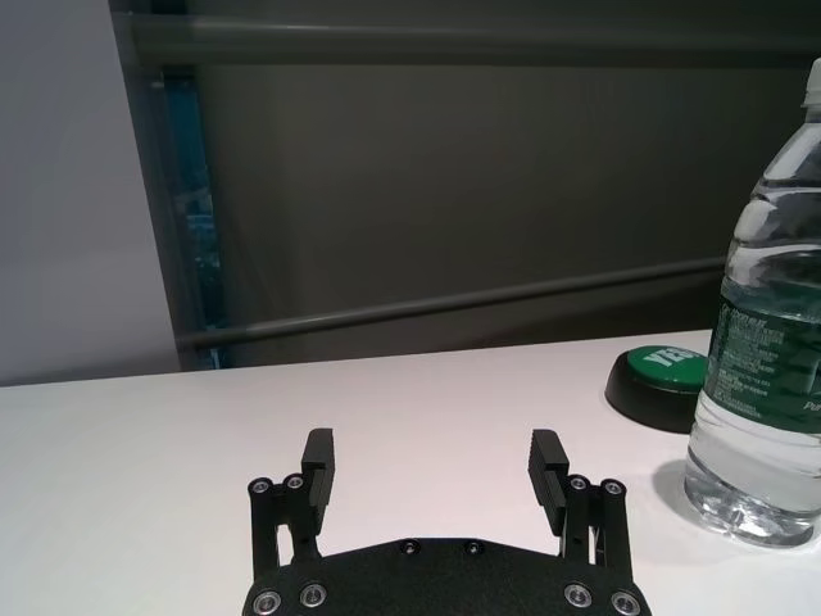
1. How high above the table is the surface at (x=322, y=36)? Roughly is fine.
It's 32 cm up.
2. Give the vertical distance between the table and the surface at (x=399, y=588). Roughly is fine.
Its height is 12 cm.
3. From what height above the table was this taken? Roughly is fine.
It's 21 cm up.
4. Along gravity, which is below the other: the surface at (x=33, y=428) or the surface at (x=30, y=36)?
The surface at (x=33, y=428) is lower.
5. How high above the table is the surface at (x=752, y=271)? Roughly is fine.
Its height is 14 cm.
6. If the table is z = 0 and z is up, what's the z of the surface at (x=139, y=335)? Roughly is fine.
Its height is 3 cm.
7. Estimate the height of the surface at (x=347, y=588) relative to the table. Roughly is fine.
It's 12 cm up.
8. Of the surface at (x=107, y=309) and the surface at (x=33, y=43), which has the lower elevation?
It's the surface at (x=107, y=309).
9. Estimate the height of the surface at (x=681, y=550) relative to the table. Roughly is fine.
Its height is 0 cm.
